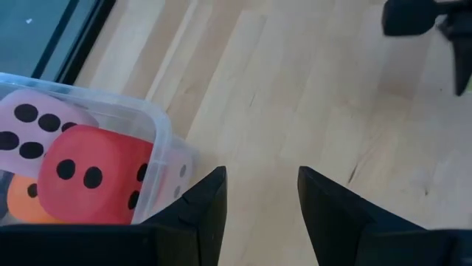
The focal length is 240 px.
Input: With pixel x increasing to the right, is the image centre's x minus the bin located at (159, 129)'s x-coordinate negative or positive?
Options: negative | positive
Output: positive
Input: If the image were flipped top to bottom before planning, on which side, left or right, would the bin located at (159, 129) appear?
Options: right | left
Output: left
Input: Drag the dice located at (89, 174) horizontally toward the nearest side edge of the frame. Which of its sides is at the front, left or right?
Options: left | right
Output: left
